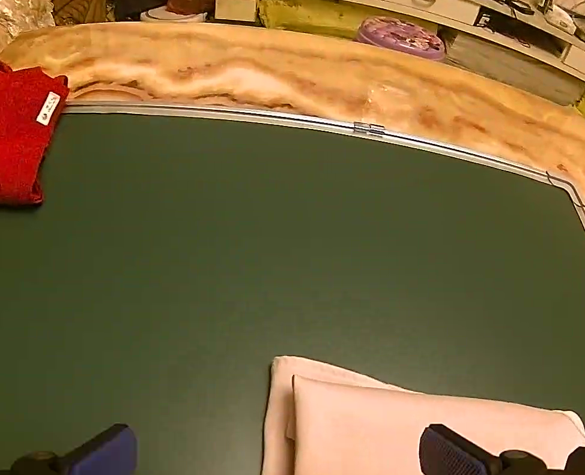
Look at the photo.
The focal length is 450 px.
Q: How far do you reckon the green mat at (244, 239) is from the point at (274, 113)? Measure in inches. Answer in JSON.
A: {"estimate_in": 7.1}
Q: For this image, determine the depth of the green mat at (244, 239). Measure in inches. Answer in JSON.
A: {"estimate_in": 13.3}
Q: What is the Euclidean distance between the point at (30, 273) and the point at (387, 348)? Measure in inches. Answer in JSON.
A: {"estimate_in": 10.5}
